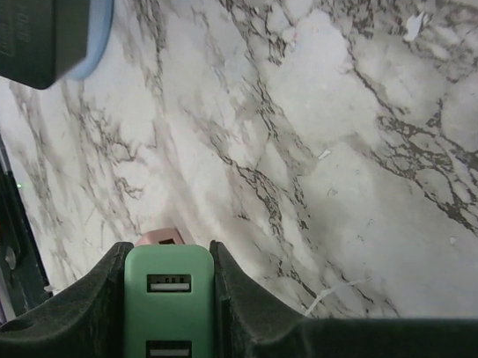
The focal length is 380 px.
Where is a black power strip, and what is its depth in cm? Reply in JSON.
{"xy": [19, 25], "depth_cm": 15.0}
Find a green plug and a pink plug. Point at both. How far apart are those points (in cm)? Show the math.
Green plug: pixel (169, 272), depth ≈ 10.6 cm
Pink plug: pixel (172, 235), depth ≈ 24.8 cm
Gap across the image ≈ 0.5 cm
Depth gap = 24.8 - 10.6 = 14.2 cm
Straight-line distance = √(gap across the image² + depth gap²) = √(0.5² + 14.2²) = 14.2 cm
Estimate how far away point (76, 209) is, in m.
0.356
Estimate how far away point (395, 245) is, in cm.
15.1
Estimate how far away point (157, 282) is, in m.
0.106
